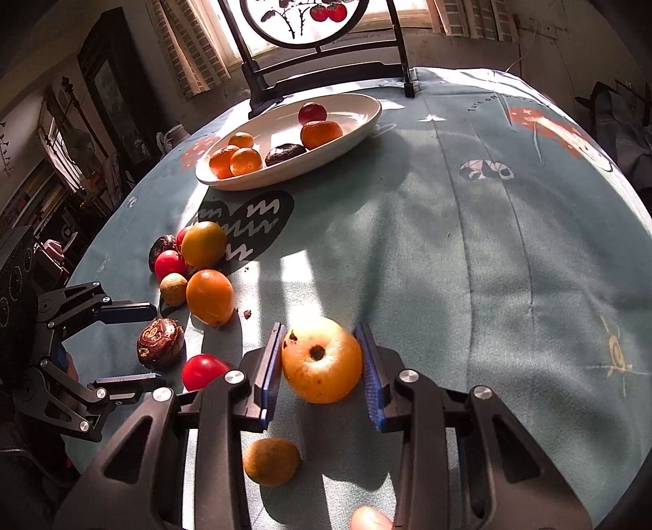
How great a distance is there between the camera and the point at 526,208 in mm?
131

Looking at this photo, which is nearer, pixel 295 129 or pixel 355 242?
pixel 355 242

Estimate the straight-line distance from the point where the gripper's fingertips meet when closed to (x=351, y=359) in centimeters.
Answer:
3.4

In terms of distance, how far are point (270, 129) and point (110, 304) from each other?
354 mm

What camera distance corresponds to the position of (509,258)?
0.119 m

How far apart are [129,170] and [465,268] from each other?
2251mm

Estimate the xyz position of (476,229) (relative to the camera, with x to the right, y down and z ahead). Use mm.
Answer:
(102, -24, 142)

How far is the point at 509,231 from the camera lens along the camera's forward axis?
127mm

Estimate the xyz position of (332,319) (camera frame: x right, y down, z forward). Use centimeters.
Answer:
(0.6, 3.1, 14.3)

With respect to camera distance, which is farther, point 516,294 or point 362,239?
point 362,239

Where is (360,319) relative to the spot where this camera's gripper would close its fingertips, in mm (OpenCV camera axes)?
(20, -6, 8)

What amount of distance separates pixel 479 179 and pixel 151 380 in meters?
0.282

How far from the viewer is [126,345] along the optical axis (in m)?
0.179

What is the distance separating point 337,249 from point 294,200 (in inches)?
3.20

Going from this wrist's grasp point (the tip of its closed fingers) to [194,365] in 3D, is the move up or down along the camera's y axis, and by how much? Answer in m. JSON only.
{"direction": "down", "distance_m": 0.020}

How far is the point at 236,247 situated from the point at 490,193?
0.214 meters

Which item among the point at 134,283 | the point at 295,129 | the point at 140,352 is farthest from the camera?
the point at 295,129

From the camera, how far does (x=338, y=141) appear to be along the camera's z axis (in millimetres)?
210

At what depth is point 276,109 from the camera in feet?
1.222

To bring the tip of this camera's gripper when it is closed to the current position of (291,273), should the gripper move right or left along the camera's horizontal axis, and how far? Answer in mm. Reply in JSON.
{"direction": "left", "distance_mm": 23}

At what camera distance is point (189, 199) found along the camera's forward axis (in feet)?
1.021

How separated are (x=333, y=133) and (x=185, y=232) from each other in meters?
0.177

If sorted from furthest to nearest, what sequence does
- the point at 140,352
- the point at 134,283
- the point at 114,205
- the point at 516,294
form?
the point at 114,205 > the point at 134,283 > the point at 140,352 > the point at 516,294

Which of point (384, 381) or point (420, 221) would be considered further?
point (420, 221)

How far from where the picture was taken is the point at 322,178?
0.784ft

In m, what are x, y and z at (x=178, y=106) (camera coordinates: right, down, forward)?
(-0.923, -1.022, 1.163)

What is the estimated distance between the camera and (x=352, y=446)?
9.4 cm
